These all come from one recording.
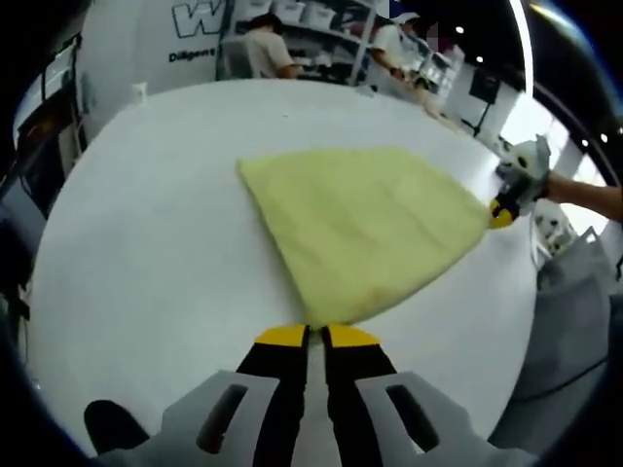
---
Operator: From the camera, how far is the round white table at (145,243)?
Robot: 5.5 inches
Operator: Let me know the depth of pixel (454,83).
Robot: 108.3 inches
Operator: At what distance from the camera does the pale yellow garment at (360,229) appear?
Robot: 7.9 inches
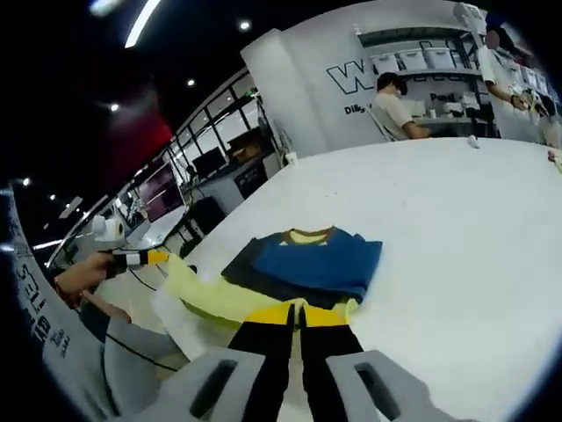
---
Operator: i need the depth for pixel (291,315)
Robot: 3.6 inches
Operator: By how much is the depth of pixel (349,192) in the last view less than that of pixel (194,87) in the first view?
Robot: 11.0 inches
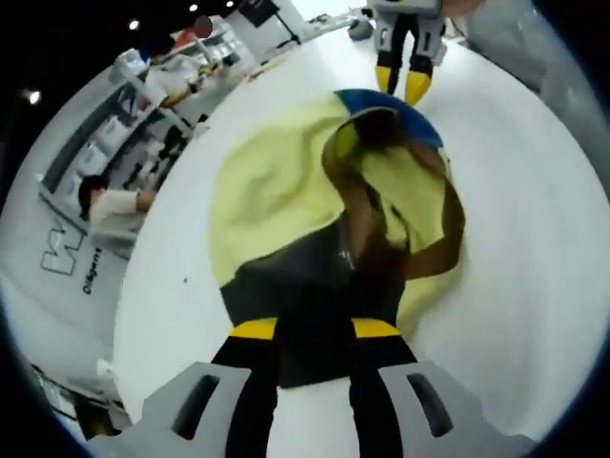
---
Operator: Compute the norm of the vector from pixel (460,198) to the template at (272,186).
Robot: 6.1 inches
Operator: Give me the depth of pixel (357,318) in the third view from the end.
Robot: 5.6 inches
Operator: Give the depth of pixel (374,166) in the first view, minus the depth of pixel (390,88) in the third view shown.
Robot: 4.6 inches
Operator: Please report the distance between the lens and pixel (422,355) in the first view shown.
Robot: 5.2 inches
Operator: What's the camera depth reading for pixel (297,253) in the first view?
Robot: 6.6 inches
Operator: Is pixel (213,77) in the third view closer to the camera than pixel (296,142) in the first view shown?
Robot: nope
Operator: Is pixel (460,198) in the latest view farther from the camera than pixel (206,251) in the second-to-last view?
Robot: nope
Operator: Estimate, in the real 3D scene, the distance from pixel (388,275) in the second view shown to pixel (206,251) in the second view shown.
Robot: 12.6 inches
